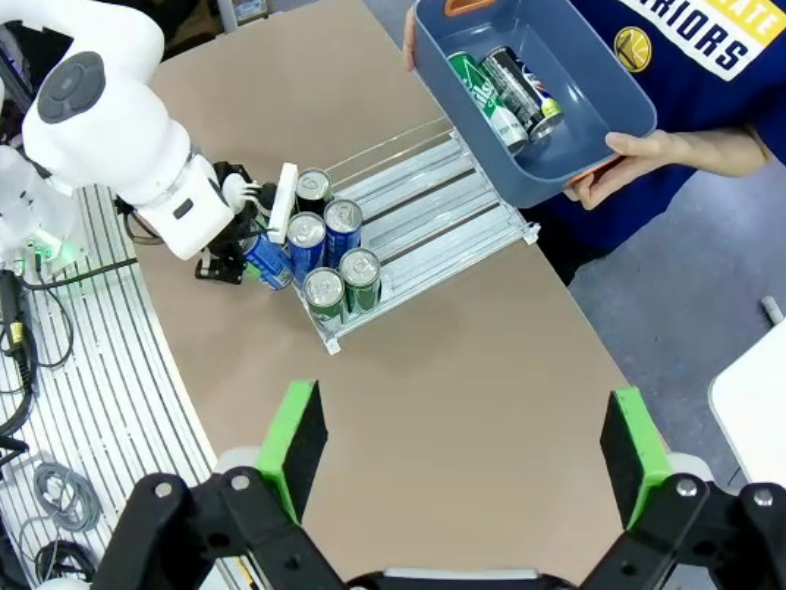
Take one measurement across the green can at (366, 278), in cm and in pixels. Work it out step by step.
True size ≈ 4.6 cm
Opposite edges: (345, 283), (381, 276)
Size in pixels = √((381 − 345)² + (283 − 276)²) = 37 px
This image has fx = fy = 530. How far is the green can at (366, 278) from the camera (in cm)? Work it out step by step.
Distance = focal length × true size ÷ size in pixels = 530 × 4.6 ÷ 37 = 65.9 cm
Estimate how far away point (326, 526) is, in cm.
65.0
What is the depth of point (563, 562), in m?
0.66
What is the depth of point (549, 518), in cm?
68.8
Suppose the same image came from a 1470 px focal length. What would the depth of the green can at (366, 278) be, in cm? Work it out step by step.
Distance = focal length × true size ÷ size in pixels = 1470 × 4.6 ÷ 37 = 182.8 cm
